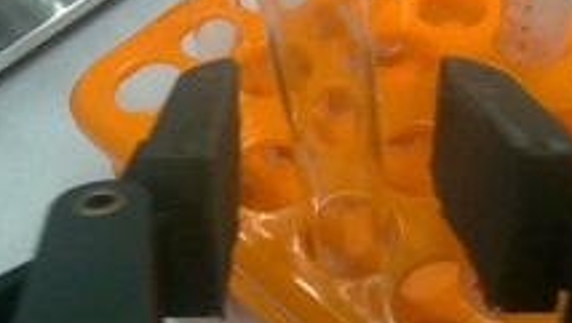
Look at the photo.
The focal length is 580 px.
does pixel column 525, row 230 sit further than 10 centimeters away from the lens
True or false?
false
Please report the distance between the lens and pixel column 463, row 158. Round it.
about 9 centimeters
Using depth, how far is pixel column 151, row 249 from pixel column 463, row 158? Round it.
about 5 centimeters
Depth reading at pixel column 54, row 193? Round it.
about 19 centimeters
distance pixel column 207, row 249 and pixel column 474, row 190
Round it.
about 4 centimeters
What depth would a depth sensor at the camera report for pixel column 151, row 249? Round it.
about 7 centimeters
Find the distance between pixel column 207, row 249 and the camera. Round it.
about 8 centimeters
